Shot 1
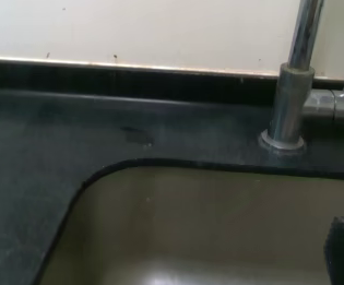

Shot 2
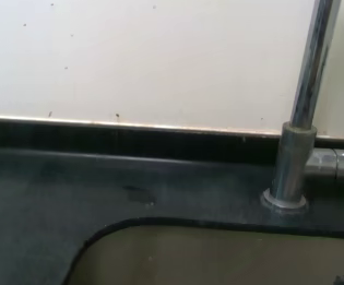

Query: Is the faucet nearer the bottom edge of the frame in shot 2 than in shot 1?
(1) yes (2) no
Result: 1
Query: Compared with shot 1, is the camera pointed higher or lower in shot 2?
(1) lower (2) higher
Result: 2
